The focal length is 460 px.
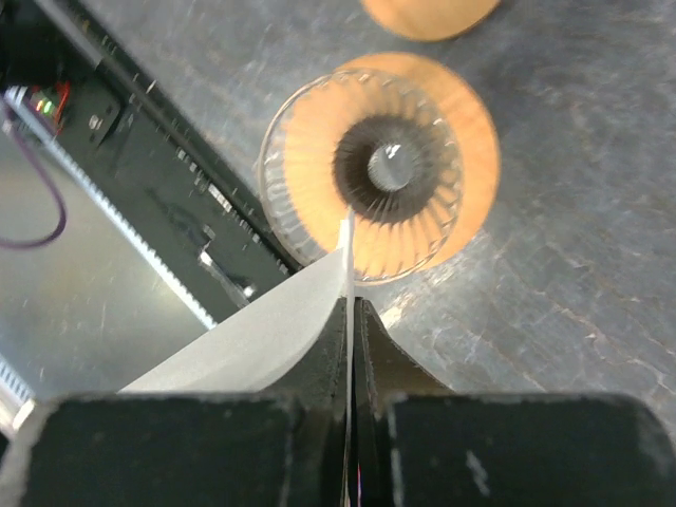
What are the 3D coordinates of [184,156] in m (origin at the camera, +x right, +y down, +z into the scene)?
(-0.155, -0.098, 0.471)

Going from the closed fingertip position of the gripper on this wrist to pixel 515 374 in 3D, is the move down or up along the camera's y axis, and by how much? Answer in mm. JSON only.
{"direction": "down", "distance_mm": 93}

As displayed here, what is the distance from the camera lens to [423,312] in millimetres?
423

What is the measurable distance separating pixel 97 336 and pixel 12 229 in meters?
0.172

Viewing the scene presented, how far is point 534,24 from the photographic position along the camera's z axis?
325mm

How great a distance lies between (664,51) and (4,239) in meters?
0.730

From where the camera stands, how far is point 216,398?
0.035m

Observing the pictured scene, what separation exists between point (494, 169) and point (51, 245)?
555 mm

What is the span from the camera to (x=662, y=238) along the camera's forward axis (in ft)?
1.095

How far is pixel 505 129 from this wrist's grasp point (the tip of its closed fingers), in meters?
0.266

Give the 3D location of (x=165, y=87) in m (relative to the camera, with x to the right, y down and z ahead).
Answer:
(-0.169, -0.163, 0.454)

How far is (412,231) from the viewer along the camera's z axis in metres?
0.251

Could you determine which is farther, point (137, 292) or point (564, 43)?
point (137, 292)

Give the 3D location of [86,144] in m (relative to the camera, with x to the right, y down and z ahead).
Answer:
(-0.272, -0.118, 0.503)

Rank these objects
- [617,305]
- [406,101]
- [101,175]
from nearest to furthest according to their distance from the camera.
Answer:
1. [406,101]
2. [617,305]
3. [101,175]

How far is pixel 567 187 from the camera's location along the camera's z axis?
348 mm

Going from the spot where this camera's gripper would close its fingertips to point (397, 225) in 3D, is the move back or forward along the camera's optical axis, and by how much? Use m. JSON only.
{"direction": "forward", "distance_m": 0.106}

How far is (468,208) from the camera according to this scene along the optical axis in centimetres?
23.5

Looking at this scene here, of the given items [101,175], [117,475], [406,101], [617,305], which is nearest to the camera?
[117,475]

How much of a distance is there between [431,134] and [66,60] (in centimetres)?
42.4

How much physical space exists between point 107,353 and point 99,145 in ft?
0.870

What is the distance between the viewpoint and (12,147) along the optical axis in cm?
55.0

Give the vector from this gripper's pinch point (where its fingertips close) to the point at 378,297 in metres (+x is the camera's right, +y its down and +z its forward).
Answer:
(0.035, 0.024, 0.287)

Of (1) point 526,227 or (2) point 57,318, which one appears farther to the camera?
(2) point 57,318

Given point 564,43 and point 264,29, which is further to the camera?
point 264,29

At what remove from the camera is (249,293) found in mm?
485

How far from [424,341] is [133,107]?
0.373 metres
